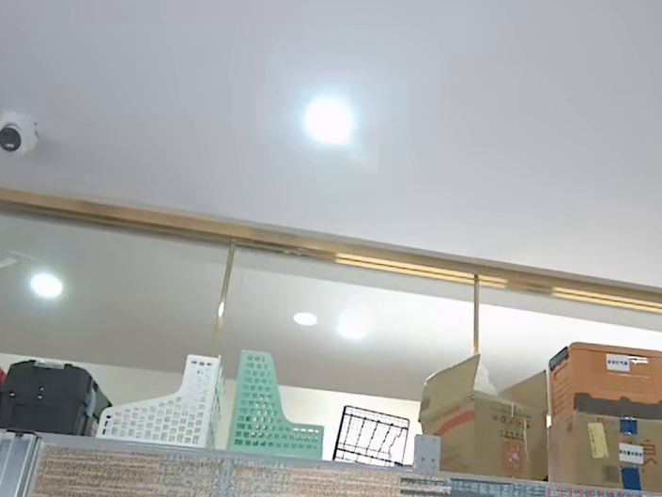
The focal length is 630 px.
The distance between the lens and the surface at (23, 492) is 75.1 centimetres.
The depth of the surface at (98, 463) is 77.7 centimetres.
The distance between the lens and the surface at (23, 37) is 184.8 centimetres.
Seen from the camera, the surface at (254, 53) lies at a depth of 178.7 centimetres.
In this image, the depth of the surface at (83, 125) is roughly 211.6 centimetres.
The surface at (227, 466) has a depth from the camera of 78.0 centimetres.
A string stretched from the surface at (23, 37) to the surface at (227, 466) would measure 144.8 centimetres.
